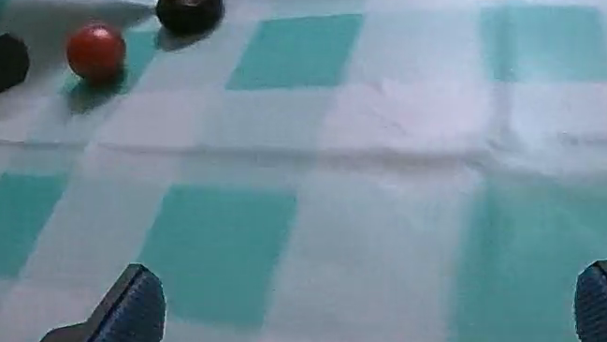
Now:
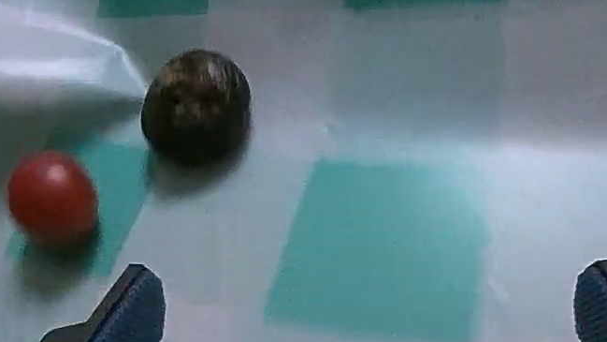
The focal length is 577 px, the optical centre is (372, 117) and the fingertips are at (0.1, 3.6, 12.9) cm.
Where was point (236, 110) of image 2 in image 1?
out of view
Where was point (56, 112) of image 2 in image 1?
[98, 12]
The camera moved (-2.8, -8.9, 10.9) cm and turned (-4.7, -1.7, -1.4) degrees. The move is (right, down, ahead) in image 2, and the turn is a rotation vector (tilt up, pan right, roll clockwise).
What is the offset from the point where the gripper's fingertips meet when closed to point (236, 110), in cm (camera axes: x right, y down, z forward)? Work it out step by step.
Match in image 1: out of view, so can't triangulate
Depth by eye: about 18.5 cm
Right of the camera = (x - centre x) * depth / focal length = (236 - 372) * 18.5 / 577 = -4.4 cm
Down from the camera = (y - centre y) * depth / focal length = (110 - 117) * 18.5 / 577 = -0.2 cm
From the fingertips = (right, down, depth) - fingertips = (-4.4, -0.2, 18.5) - (0.1, 3.6, 12.9) = (-4.5, -3.8, 5.6) cm
Would the fingertips close on that exact spot? no
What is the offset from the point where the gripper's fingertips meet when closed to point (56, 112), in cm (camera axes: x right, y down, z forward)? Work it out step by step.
Match in image 1: (98, 12)
Lens distortion: too large to triangulate
Depth by eye: about 20.3 cm
Right of the camera: about -12.4 cm
Down from the camera: about -0.2 cm
From the fingertips = (right, down, depth) - fingertips = (-12.4, -0.2, 20.3) - (0.1, 3.6, 12.9) = (-12.5, -3.8, 7.4) cm
Would the fingertips close on that exact spot? no
